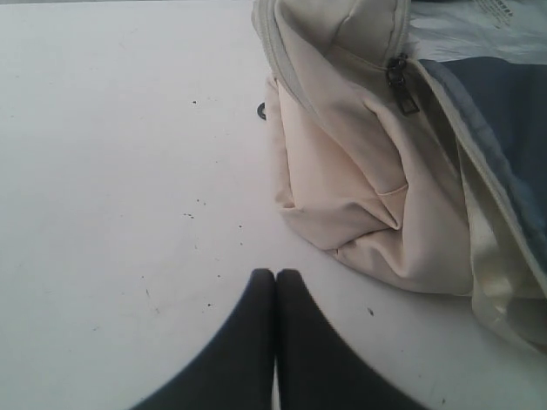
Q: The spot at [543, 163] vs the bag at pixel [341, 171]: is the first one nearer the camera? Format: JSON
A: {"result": true}
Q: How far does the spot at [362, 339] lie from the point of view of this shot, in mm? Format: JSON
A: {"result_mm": 252}
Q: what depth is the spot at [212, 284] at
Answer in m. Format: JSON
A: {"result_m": 0.277}
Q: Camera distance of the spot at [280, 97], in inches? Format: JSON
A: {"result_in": 15.2}
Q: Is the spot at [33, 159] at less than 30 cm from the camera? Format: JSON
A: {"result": false}
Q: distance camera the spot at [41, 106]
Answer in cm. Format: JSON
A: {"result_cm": 42.7}
